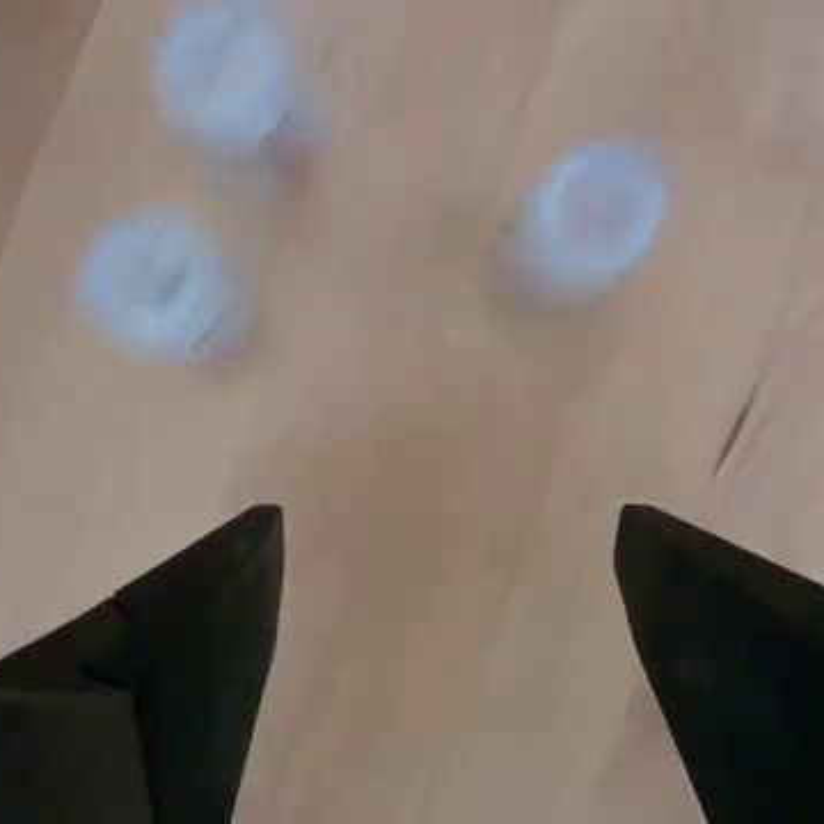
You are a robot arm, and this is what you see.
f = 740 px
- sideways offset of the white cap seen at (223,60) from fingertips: left 4.7 cm
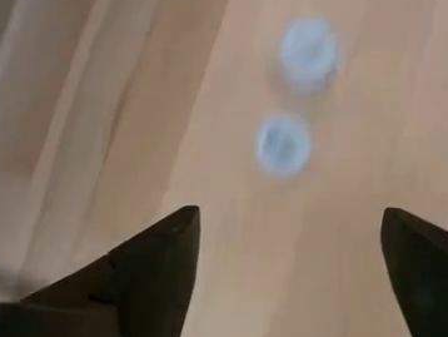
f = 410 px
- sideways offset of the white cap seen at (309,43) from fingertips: right 2.1 cm
